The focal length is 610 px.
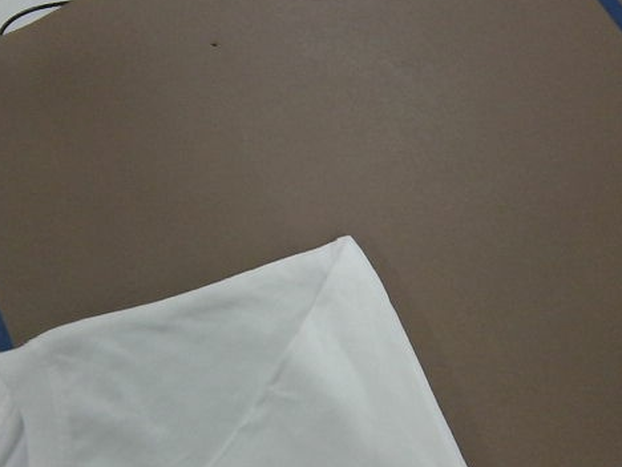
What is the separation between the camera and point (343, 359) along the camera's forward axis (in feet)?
1.05

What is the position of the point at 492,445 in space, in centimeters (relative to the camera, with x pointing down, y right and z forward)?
(10.5, 9.0, 30.1)

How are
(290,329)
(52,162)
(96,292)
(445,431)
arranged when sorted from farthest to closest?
(52,162)
(96,292)
(290,329)
(445,431)

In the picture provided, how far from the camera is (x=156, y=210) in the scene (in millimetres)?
360

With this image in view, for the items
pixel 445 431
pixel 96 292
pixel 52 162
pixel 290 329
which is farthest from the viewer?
pixel 52 162

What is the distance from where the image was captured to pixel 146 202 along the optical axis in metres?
0.36

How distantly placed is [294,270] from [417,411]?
0.324ft

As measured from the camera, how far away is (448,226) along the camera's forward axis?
33.4cm

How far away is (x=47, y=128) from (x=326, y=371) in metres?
0.23

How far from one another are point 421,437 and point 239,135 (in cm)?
19.7

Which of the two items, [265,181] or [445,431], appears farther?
[265,181]

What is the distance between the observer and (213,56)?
383 mm

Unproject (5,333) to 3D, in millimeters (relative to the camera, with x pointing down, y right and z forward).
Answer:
(57, -173, 352)

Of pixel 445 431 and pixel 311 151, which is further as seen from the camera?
pixel 311 151

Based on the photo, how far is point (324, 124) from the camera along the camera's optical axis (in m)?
0.36

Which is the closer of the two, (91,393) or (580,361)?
(580,361)

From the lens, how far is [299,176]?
0.35 meters

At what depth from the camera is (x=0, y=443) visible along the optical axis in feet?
1.10

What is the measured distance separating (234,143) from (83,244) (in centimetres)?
10.6

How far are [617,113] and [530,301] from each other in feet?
0.39

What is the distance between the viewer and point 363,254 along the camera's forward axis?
33.5 centimetres

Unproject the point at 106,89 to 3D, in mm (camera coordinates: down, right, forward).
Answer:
(-89, -126, 387)

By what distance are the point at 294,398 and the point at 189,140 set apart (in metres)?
0.16
